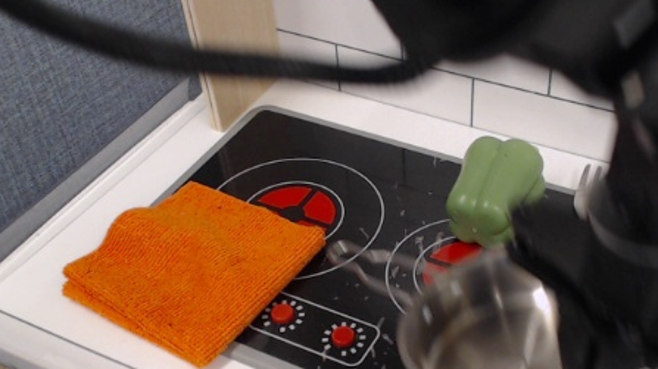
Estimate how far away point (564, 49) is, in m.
0.169
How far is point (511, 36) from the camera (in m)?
0.143
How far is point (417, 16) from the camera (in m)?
0.146
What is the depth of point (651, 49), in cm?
17.1
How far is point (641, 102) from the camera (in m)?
0.183
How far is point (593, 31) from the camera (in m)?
0.169
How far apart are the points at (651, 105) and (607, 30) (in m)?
0.023
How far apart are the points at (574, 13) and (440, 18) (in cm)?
3.3
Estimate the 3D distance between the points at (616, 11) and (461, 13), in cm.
4.0
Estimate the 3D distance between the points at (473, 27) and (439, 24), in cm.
0.6
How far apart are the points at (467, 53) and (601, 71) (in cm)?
4.5
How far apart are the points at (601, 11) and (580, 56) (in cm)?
1.1
